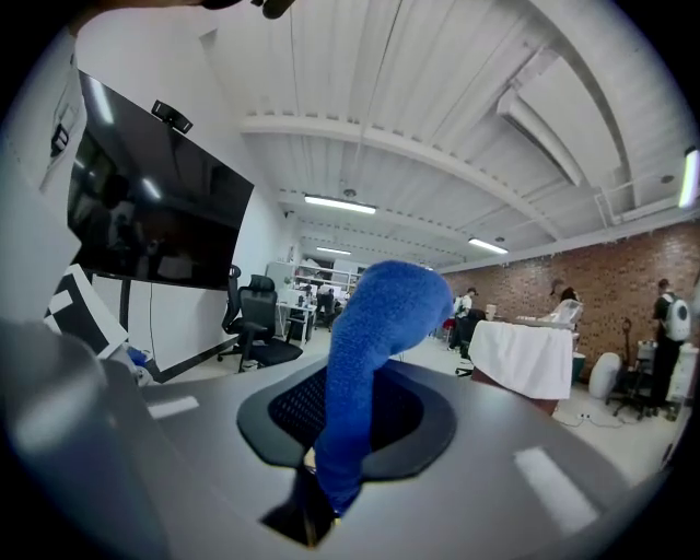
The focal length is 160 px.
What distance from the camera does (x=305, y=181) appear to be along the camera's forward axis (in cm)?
248.4

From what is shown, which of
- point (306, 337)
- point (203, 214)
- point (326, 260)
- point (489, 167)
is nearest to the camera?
point (203, 214)

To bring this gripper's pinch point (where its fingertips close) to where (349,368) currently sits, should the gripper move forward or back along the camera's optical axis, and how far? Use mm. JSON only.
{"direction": "back", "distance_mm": 31}

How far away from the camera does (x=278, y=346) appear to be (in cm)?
151.5

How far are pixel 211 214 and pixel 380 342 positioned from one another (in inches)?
40.84

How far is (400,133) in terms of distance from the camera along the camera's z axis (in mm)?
1399

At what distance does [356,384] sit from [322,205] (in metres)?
3.552

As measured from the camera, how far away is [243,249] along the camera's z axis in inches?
83.90

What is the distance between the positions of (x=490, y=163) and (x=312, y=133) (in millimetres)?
2040

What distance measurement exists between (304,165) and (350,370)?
2729 mm

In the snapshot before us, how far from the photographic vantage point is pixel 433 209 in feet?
8.642

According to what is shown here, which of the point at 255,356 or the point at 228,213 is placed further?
the point at 255,356

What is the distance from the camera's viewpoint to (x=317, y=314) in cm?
417.8

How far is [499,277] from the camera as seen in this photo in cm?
325.2

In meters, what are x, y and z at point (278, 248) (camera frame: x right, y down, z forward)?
(-1.698, -0.621, 3.610)

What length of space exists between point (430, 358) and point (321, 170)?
149.78 inches

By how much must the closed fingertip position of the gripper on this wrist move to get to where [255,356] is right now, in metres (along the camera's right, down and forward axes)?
(-0.821, 0.637, 1.116)

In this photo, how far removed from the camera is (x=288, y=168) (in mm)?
2213

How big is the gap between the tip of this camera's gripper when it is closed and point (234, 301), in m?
2.065

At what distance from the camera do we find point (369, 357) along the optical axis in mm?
76

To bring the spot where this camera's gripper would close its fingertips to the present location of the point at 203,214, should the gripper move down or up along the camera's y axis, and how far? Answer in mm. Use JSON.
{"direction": "up", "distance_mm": 365}

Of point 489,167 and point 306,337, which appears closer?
point 489,167

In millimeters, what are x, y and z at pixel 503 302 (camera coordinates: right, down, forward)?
(3484, 616, 2992)

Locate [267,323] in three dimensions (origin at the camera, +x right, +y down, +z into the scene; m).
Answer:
(-0.889, 0.501, 1.597)

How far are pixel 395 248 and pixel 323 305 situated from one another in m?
2.449

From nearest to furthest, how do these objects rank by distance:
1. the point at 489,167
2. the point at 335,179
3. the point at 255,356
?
the point at 255,356 < the point at 489,167 < the point at 335,179

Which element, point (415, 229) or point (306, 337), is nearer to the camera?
point (306, 337)
